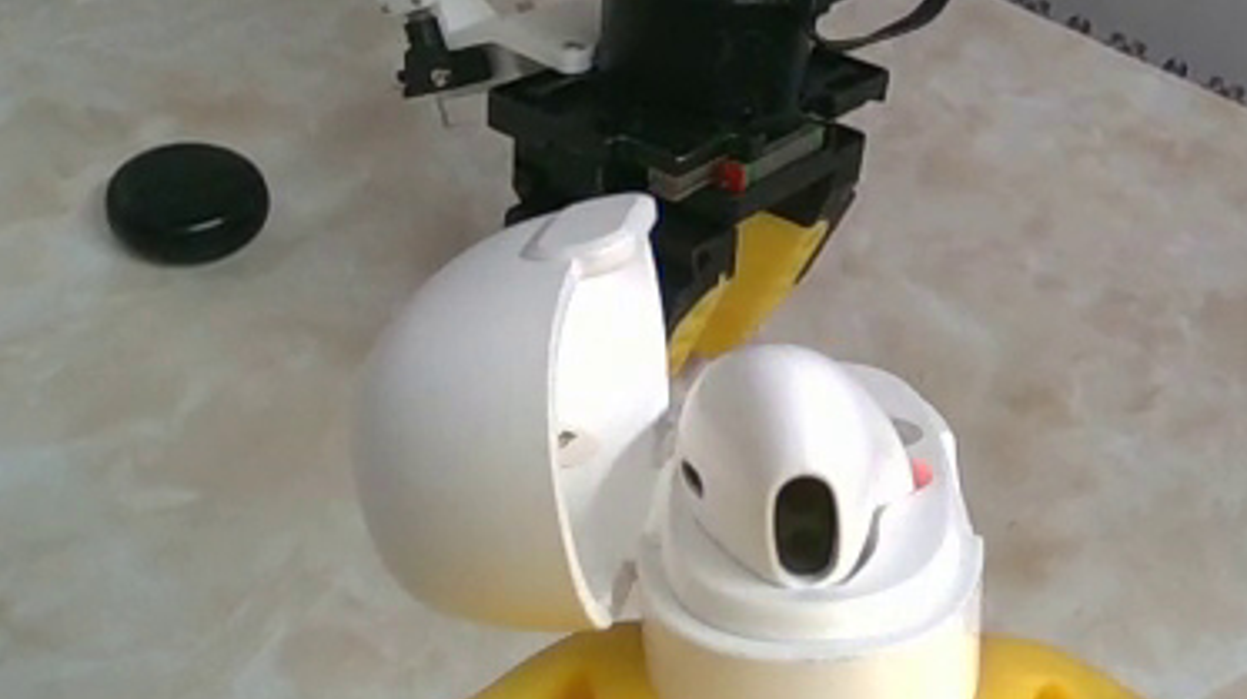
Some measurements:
The longer of the black round disc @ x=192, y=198 and the lid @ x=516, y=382 in real life is the black round disc.
To place the black round disc at the lid, the robot would have to move it horizontally to the right in the image.
For the black round disc versus the lid in the camera frame, the vertical direction is up.
toward the black round disc, the camera-relative depth direction for the lid: farther
